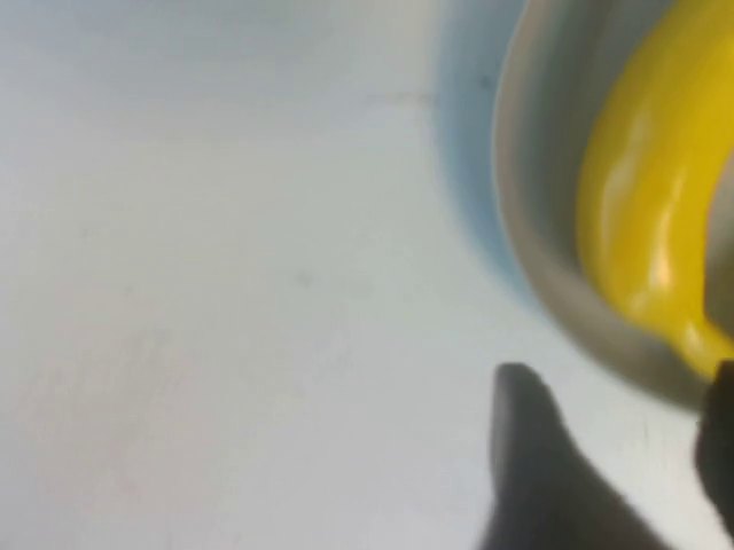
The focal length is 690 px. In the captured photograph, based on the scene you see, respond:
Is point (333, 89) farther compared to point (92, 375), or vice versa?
point (92, 375)

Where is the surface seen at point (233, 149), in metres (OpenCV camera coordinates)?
(-0.044, -0.047, 0.234)

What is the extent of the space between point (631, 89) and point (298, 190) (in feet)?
0.353

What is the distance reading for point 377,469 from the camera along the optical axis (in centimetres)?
25.8

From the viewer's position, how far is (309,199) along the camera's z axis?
0.237 metres

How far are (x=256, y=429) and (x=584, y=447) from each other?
0.393 ft

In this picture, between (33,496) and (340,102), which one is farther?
(33,496)

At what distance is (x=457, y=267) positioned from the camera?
24.0 cm

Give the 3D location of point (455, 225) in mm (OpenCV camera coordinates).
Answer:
(31, -22, 236)

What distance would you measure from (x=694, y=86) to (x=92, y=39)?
0.183 m

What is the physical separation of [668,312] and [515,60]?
0.091 m

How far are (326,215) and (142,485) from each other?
0.404 ft

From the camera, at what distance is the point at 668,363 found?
0.778 feet

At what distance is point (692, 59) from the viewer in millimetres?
182

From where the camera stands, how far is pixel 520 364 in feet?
0.809

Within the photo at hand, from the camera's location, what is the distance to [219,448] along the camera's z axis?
0.259 metres

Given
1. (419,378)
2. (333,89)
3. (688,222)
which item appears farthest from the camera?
(419,378)

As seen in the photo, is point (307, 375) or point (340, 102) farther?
point (307, 375)

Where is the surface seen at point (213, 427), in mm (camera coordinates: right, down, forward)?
(-56, 51, 257)

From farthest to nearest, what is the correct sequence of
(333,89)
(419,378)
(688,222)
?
(419,378), (333,89), (688,222)

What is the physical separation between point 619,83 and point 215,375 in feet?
0.538

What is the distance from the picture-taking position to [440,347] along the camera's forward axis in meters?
0.247

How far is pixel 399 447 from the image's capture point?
25.6 cm
